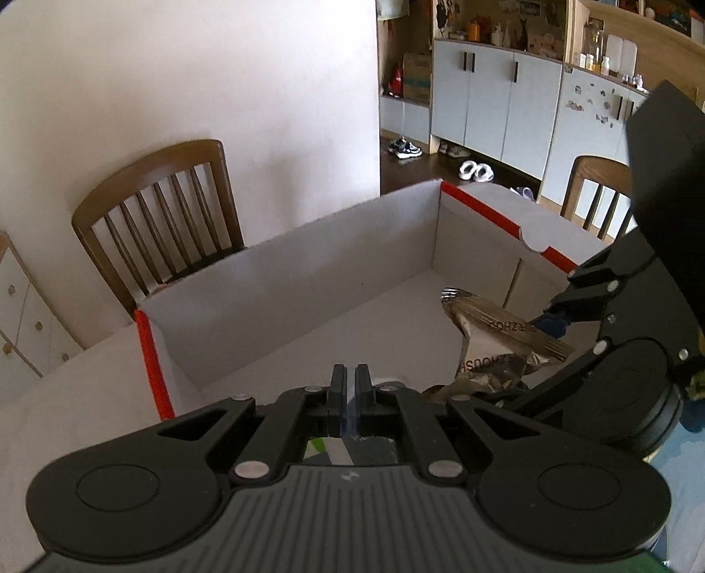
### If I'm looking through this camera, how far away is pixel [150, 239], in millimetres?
786

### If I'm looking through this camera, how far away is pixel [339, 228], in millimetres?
249

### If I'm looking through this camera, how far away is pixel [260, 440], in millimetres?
69

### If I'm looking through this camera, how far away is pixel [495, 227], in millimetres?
251

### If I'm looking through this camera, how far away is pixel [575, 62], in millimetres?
1178

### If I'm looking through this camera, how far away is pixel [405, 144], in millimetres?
2400

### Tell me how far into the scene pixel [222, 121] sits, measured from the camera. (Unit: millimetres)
785

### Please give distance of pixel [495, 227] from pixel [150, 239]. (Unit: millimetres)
862

